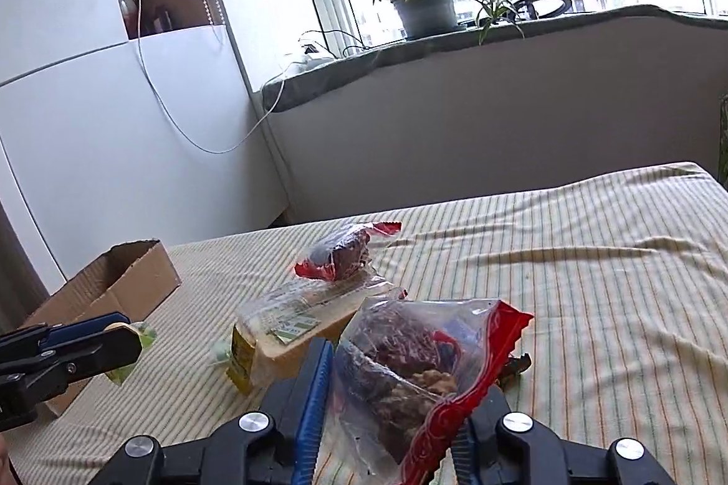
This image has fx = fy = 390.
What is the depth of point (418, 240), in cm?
38.0
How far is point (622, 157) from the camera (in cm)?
69.7
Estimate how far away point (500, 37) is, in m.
0.651
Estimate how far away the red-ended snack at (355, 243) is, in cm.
29.4
